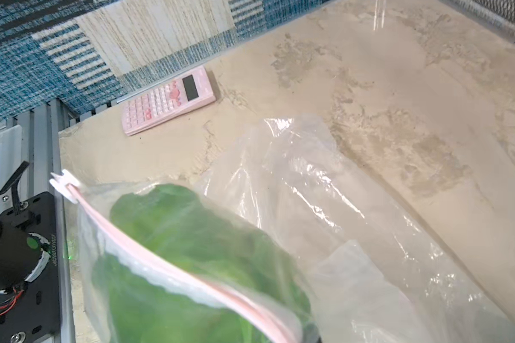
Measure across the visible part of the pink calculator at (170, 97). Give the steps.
Real size: about 15.7 cm
Opposite edges: (121, 118), (209, 82)
Size in the image = sqrt((209 - 121)^2 + (118 - 82)^2) = 95 px
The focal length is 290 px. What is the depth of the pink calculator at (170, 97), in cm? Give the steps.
Depth = focal length * real size / size in the image = 290 * 15.7 / 95 = 47.9 cm
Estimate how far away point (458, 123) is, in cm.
39.3
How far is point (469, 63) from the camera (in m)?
0.45
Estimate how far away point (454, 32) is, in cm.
49.2
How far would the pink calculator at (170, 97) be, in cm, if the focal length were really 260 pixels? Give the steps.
Depth = focal length * real size / size in the image = 260 * 15.7 / 95 = 43.0 cm
